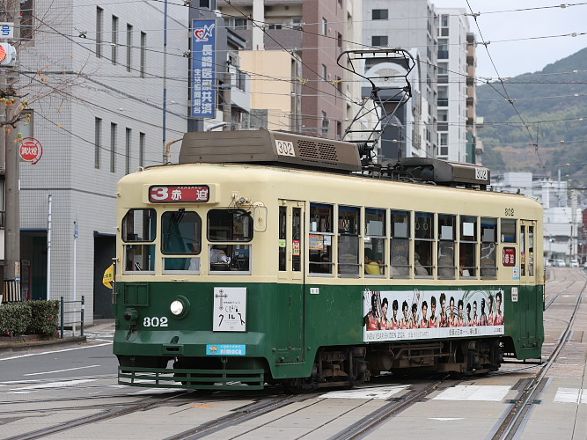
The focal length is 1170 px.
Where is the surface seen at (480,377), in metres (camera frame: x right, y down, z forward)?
(2.94, 2.48, 18.37)

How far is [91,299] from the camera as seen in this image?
3802 centimetres

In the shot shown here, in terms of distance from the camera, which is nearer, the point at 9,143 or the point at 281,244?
the point at 281,244

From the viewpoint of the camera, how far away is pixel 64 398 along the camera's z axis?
14.8m

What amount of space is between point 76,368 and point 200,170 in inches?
338

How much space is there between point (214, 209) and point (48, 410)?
306 centimetres

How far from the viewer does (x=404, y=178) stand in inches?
675

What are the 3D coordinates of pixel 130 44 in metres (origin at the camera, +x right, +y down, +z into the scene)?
(-5.64, -6.08, 40.67)

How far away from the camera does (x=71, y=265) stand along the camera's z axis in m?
36.6

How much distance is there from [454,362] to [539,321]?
254 centimetres

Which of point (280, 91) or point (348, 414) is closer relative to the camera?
point (348, 414)

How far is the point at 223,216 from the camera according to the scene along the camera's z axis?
1423 cm

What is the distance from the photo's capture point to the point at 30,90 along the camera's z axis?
35279 mm

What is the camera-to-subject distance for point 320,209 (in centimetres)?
1490

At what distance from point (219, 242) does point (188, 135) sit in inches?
78.5

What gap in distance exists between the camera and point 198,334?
1398 cm

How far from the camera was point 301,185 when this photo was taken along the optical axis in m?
14.6

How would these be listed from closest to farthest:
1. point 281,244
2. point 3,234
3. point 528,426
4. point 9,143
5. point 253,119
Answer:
1. point 528,426
2. point 281,244
3. point 9,143
4. point 3,234
5. point 253,119

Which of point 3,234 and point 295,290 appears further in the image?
point 3,234

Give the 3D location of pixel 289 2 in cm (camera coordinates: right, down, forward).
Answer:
(-24, -1201, 6469)

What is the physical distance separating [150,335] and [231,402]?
128 cm

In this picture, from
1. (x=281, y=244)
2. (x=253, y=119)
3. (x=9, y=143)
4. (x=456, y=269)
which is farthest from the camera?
(x=253, y=119)

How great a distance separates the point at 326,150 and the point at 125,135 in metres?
25.7
